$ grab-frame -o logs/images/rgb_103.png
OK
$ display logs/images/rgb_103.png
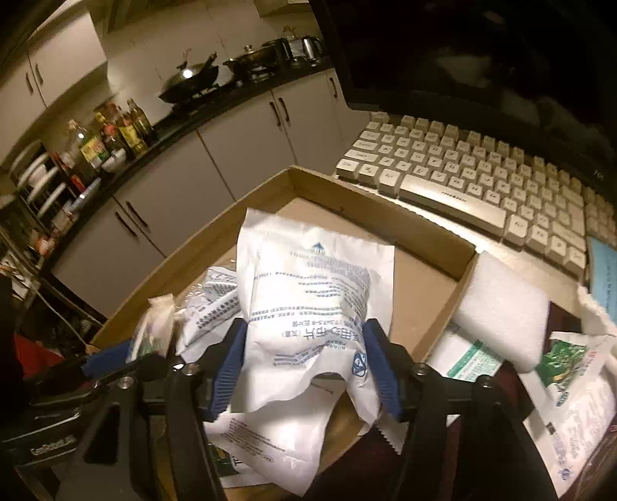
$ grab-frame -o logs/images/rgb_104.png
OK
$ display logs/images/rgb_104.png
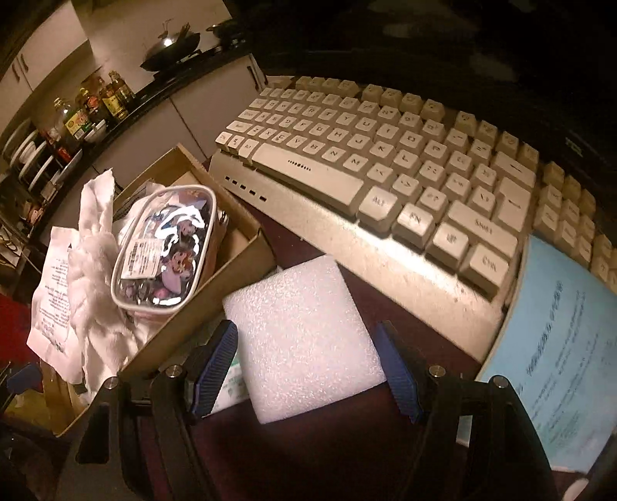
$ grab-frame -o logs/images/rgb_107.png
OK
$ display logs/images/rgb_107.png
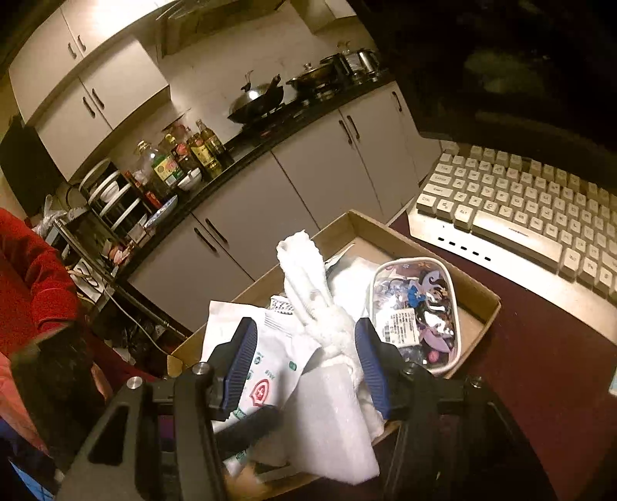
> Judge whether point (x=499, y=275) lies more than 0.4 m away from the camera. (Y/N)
N
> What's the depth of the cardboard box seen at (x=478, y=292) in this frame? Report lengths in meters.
0.146 m
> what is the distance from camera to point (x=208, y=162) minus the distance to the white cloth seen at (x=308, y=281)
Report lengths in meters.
0.835 m
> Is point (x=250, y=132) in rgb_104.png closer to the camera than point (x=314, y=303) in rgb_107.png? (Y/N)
N
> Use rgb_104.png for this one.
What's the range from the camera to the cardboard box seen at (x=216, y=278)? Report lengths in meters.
0.127 m
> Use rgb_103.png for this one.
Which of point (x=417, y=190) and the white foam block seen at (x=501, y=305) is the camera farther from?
Point (x=417, y=190)
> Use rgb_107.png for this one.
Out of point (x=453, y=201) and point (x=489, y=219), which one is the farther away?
Point (x=453, y=201)
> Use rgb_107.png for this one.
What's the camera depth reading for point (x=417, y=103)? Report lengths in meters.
0.260 m
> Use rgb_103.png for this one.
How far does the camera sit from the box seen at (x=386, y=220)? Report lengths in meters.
0.183 m
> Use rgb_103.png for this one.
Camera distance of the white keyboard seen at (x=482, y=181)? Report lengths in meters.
0.170 m
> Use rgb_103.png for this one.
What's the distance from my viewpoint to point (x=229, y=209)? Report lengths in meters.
0.224 m
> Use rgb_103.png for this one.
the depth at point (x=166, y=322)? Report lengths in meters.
0.135 m
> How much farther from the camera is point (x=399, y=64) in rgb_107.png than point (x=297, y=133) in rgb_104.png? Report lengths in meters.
0.030 m
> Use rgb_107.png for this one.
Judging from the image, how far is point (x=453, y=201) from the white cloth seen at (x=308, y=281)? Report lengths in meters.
0.195 m
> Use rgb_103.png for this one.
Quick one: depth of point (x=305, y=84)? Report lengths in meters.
0.960 m
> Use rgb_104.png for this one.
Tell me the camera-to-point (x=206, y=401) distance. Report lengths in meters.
0.069 m
